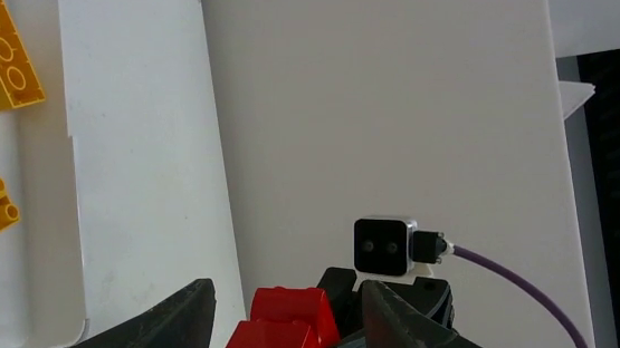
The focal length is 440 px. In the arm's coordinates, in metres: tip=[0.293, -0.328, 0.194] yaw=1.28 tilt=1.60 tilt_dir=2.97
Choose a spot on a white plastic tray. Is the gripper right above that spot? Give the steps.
White plastic tray: pixel (26, 312)
Where the gripper would land: left of the image
Error right in the image ≈ 0.060 m
Error up in the image ≈ 0.065 m
Image right, in the arm's axes = (cos(yaw), sin(yaw)) = (cos(1.28), sin(1.28)) = (0.287, 0.958)
Image up, in the arm's axes = (-sin(yaw), cos(yaw)) = (-0.958, 0.287)
Move = error right × image right + error up × image up = 0.060 × (0.287, 0.958) + 0.065 × (-0.958, 0.287) = (-0.045, 0.076) m
Target = tip + move = (0.293, -0.328) + (-0.045, 0.076) = (0.248, -0.252) m
Length of the move = √((-0.045)² + 0.076²) = 0.088 m
Lined up (within 0.02 m)? 0.088 ≥ 0.02, so no
